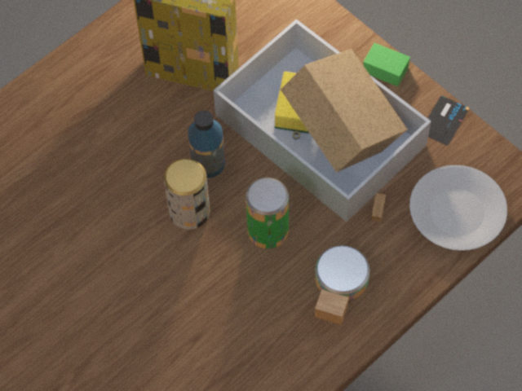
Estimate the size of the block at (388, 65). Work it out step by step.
Actual size ≈ 7.3 cm
Edge pixels: (366, 56), (405, 72)
Apparent size = √((405 - 366)² + (72 - 56)²) = 42 px
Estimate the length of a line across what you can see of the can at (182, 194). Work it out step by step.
Actual size ≈ 6.4 cm
Edge pixels: (167, 196), (207, 191)
Apparent size = √((207 - 167)² + (196 - 191)²) = 40 px
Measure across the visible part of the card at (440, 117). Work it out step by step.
Actual size ≈ 5.3 cm
Edge pixels: (430, 112), (457, 127)
Apparent size = √((457 - 430)² + (127 - 112)²) = 31 px
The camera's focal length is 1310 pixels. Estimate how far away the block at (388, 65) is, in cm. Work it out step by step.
Distance from the camera = focal length · actual size / apparent size = 1310 · 7.3 / 42 = 227.7 cm
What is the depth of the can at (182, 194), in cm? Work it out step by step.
Distance from the camera = focal length · actual size / apparent size = 1310 · 6.4 / 40 = 209.6 cm
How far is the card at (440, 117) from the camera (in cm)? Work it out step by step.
Distance from the camera = focal length · actual size / apparent size = 1310 · 5.3 / 31 = 224.0 cm
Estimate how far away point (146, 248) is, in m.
2.103
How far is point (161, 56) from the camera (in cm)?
220.0
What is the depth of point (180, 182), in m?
2.021
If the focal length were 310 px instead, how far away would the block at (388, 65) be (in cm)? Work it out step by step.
Distance from the camera = focal length · actual size / apparent size = 310 · 7.3 / 42 = 53.9 cm
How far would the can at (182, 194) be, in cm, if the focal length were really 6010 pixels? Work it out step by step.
Distance from the camera = focal length · actual size / apparent size = 6010 · 6.4 / 40 = 961.6 cm
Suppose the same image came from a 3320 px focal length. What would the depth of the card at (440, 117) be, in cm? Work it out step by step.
Distance from the camera = focal length · actual size / apparent size = 3320 · 5.3 / 31 = 567.6 cm
